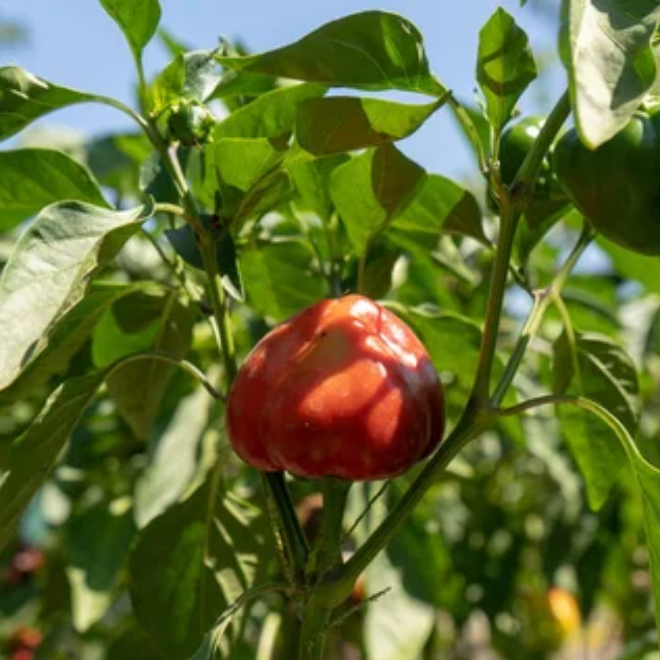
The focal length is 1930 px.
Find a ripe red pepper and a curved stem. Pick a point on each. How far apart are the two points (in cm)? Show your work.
Ripe red pepper: at (338, 396), depth ≈ 70.5 cm
Curved stem: at (484, 371), depth ≈ 72.4 cm
Difference in the image plane ≈ 5.5 cm
Depth difference = 72.4 − 70.5 = 1.9 cm
Straight-line distance = √(difference in the image plane² + depth difference²) = √(5.5² + 1.9²) = 5.8 cm
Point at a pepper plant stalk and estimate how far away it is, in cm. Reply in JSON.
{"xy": [421, 484], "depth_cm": 73.0}
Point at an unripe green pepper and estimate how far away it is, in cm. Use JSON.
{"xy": [648, 173], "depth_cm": 70.1}
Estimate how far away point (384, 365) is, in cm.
71.4
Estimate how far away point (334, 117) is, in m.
0.706
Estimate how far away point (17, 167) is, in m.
0.798
